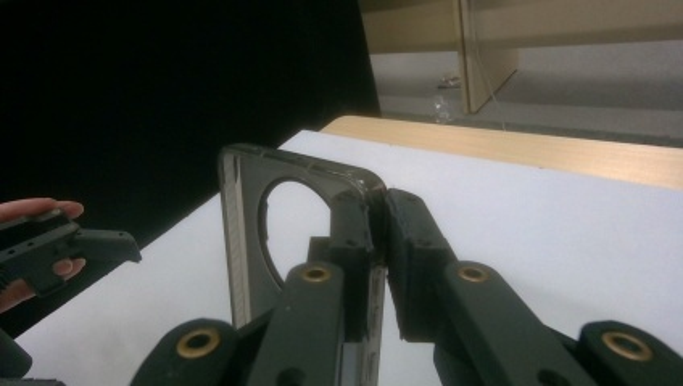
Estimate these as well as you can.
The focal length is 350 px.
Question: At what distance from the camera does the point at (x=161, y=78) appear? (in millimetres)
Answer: Estimated at 942 millimetres.

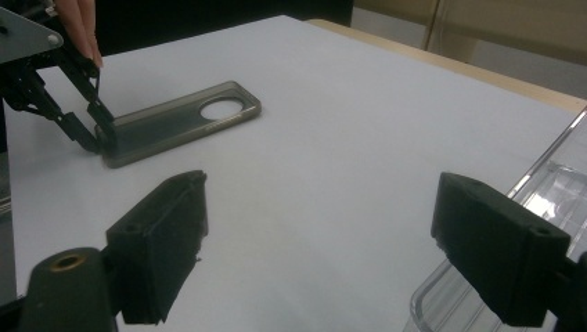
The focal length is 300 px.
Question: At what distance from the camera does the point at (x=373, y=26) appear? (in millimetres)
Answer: Estimated at 2253 millimetres.

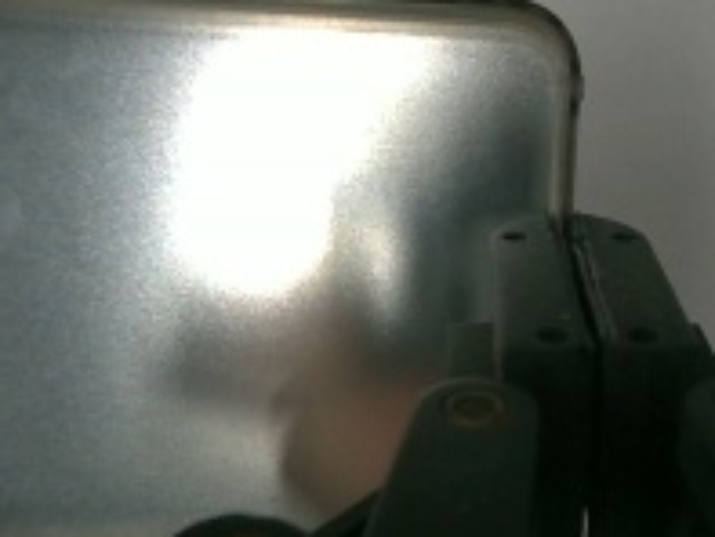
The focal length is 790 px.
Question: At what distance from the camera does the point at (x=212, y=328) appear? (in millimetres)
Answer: Estimated at 108 millimetres.

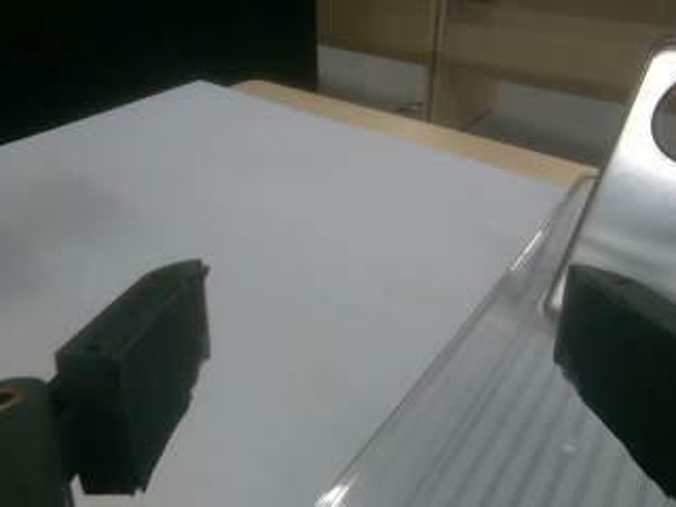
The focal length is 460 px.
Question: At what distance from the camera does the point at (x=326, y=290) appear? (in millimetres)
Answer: Estimated at 303 millimetres.

